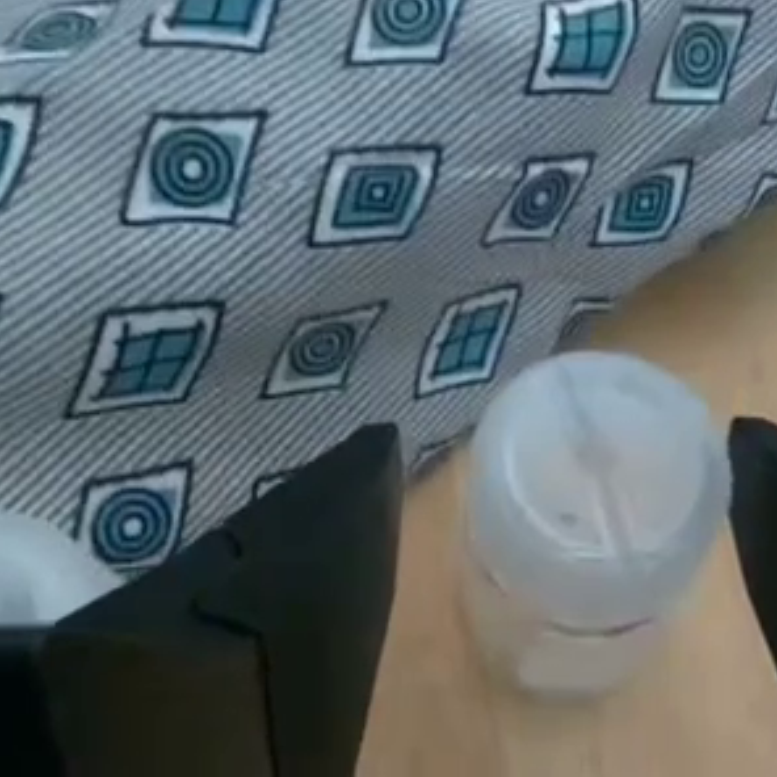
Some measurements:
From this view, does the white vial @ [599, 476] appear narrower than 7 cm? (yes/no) Yes
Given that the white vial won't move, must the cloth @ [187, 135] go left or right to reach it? Right
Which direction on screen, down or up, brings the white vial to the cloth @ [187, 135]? Up
